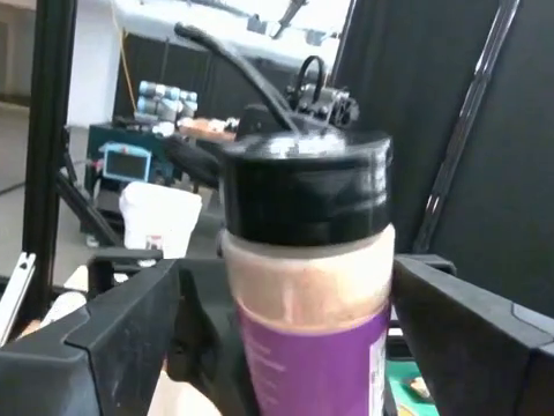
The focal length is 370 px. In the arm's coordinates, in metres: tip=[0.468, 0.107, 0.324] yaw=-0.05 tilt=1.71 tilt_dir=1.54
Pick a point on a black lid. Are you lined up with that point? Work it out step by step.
Black lid: at (307, 186)
Going straight down, the gripper lands at: (258, 390)
Offset right in the image ≈ -0.003 m
Offset up in the image ≈ -0.025 m (measured parallel to the ground, though from here the point appears above the landing spot)
Image right, in the arm's axes = (cos(yaw), sin(yaw)) = (cos(-0.05), sin(-0.05)) = (0.999, -0.050)
Image up, in the arm's axes = (-sin(yaw), cos(yaw)) = (0.050, 0.999)
Move = offset right × image right + offset up × image up = -0.003 × (0.999, -0.050) + (-0.025) × (0.050, 0.999) = (-0.004, -0.025) m
Target = tip + move = (0.468, 0.107) + (-0.004, -0.025) = (0.464, 0.082) m
Distance to move = √((-0.004)² + (-0.025)²) = 0.025 m
Lined up (within 0.02 m)? 0.025 ≥ 0.02, so no
